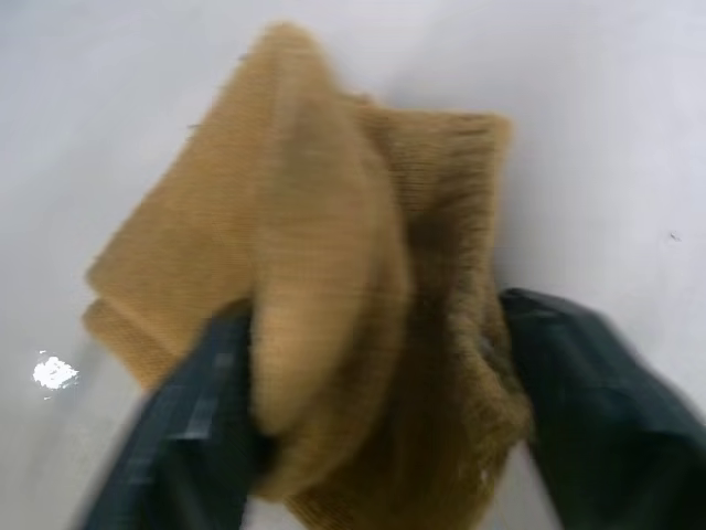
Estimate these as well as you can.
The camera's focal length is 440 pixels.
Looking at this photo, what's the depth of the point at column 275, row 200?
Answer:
7.5cm
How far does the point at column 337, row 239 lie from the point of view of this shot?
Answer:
7.0cm
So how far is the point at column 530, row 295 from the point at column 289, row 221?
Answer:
4.5cm
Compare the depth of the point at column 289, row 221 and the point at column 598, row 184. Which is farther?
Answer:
The point at column 598, row 184
